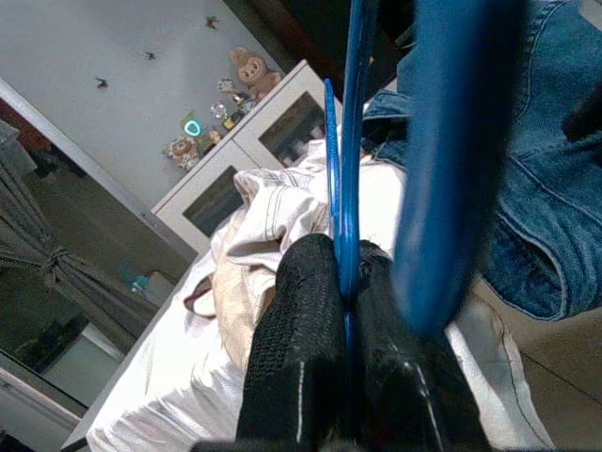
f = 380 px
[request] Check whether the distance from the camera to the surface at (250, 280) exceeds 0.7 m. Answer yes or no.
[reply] no
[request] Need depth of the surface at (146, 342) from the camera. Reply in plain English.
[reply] 0.694 m or so.
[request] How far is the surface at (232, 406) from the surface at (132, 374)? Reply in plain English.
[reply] Roughly 0.268 m in a straight line.
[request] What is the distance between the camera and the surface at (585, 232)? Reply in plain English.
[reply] 0.236 m or so.
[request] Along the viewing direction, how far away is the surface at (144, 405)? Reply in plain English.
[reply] I'd say 0.499 m.
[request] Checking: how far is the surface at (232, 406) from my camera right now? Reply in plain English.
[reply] Estimated at 0.444 m.
